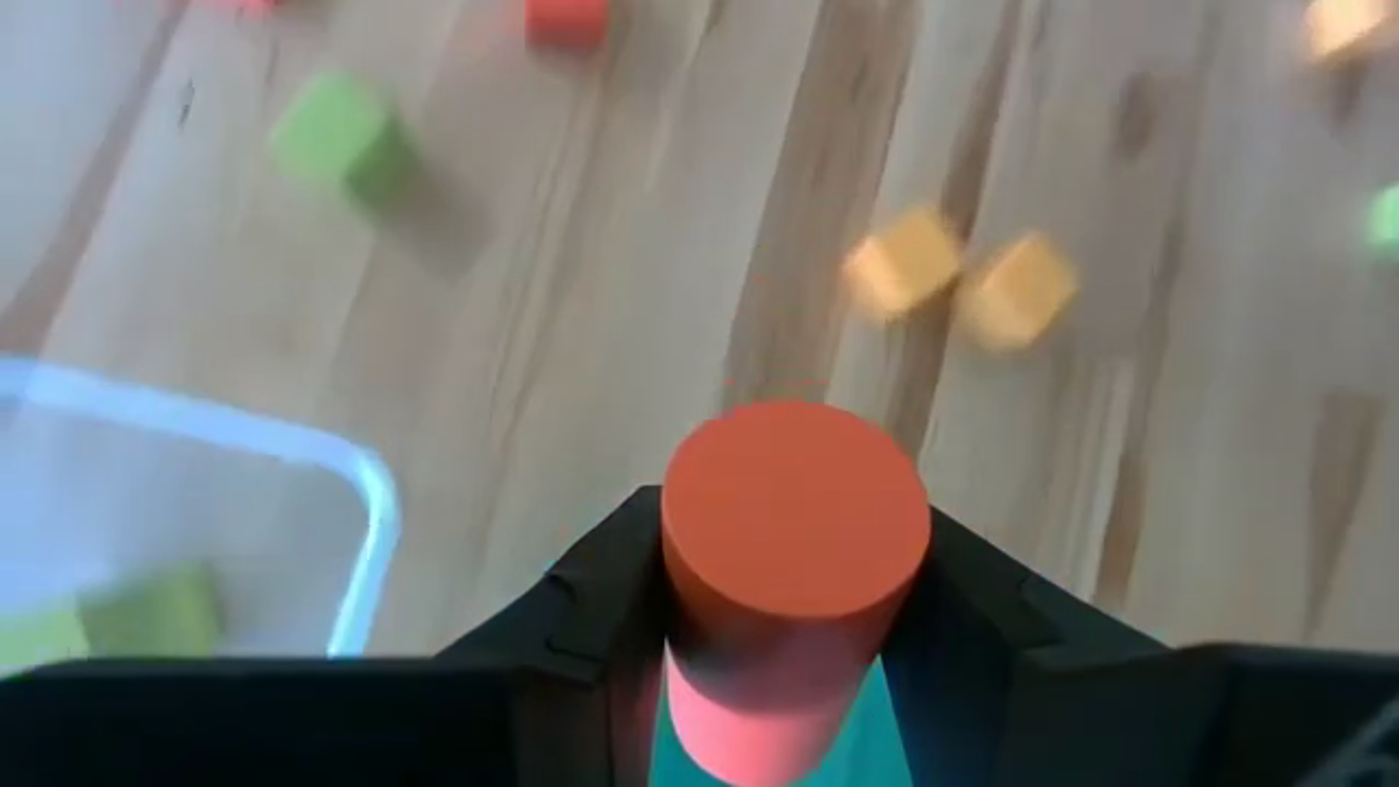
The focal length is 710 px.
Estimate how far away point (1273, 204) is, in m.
0.326
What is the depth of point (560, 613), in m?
0.066
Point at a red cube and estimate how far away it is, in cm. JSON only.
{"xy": [560, 33], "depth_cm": 27.4}
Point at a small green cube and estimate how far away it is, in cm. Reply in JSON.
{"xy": [342, 149], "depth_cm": 22.9}
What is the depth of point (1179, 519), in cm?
30.3
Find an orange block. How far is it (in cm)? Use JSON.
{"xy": [1017, 294], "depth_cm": 26.7}
